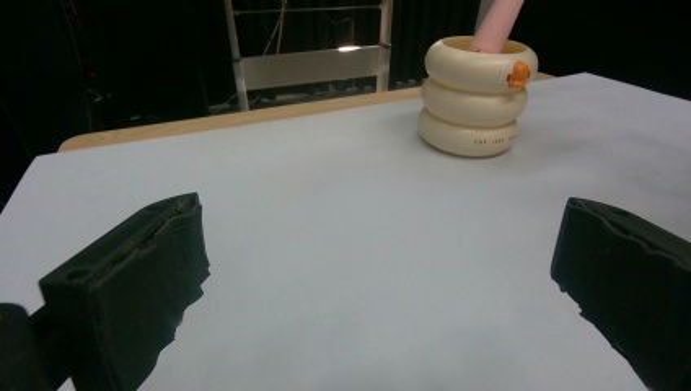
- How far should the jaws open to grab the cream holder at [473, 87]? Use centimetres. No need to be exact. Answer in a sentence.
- The breadth of the cream holder at [473, 87] is about 10 centimetres.
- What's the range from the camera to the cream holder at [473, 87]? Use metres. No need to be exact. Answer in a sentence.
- The range from the camera to the cream holder at [473, 87] is 0.31 metres.
